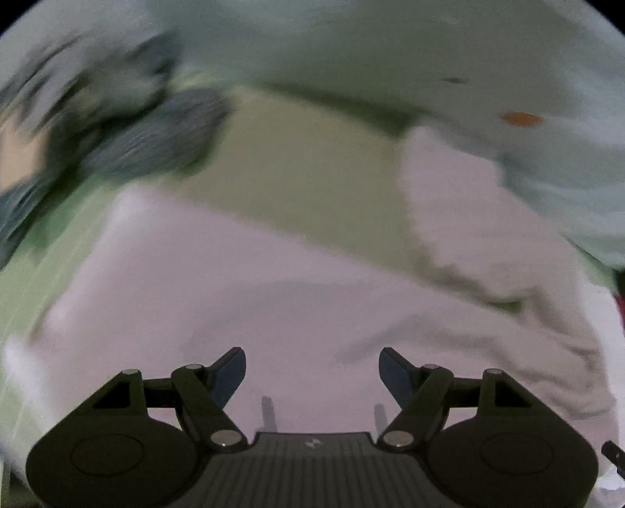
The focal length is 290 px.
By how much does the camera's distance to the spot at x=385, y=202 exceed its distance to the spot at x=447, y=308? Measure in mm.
77 millimeters more distance.
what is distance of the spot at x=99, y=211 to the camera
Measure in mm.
The depth is 270 millimeters.
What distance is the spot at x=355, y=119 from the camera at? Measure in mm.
The spot at x=355, y=119 sits about 440 millimeters away.
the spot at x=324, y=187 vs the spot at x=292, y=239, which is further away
The spot at x=324, y=187 lies farther out.
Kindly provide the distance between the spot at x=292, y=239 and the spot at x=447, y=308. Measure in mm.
It's about 172 millimeters.
